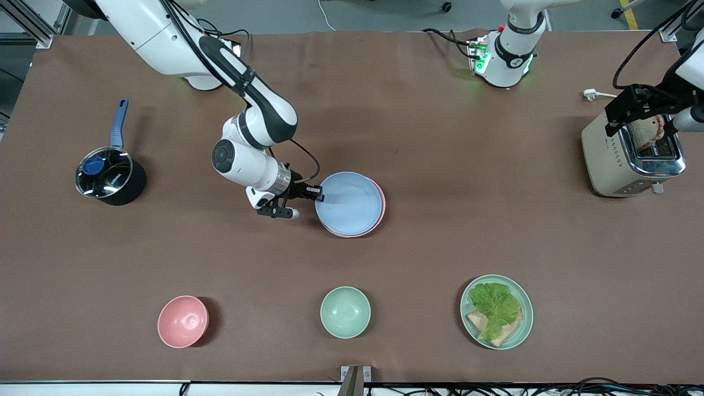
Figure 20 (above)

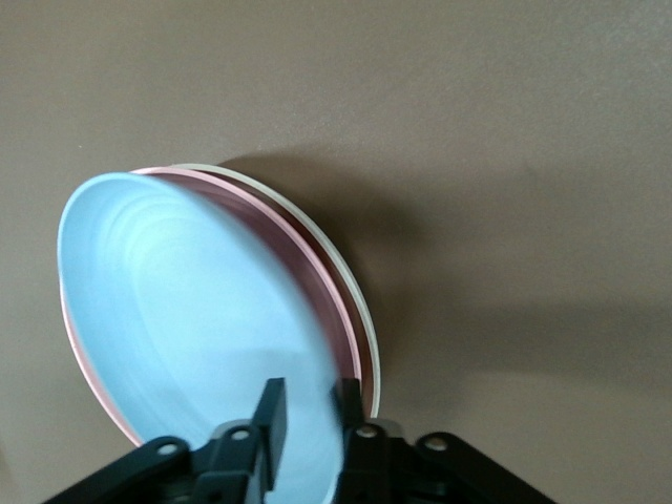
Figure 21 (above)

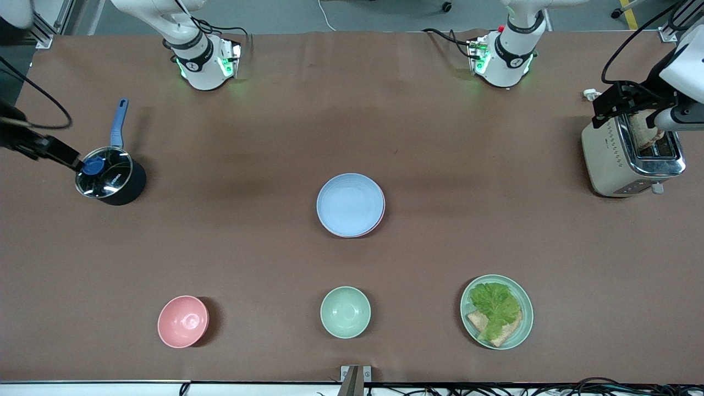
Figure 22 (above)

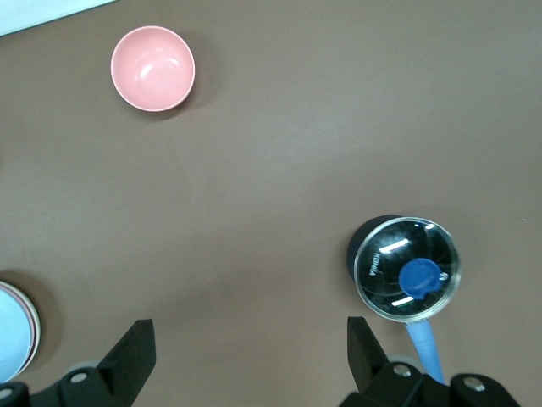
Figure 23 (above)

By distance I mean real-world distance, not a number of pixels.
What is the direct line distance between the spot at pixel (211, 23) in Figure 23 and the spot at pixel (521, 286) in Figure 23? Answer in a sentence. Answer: I get 0.741 m.
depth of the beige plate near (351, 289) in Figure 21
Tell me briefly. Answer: Around 0.176 m.
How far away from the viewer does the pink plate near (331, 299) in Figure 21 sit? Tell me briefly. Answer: Looks like 0.167 m.
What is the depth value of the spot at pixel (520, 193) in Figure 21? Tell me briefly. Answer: 0.160 m or so.
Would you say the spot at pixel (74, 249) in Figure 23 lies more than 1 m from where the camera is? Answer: No
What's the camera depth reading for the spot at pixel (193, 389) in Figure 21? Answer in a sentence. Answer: That's 0.217 m.
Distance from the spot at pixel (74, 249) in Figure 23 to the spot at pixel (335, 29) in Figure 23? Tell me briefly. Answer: approx 0.620 m
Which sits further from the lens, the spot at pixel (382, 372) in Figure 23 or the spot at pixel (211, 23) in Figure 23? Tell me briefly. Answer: Probably the spot at pixel (211, 23) in Figure 23.
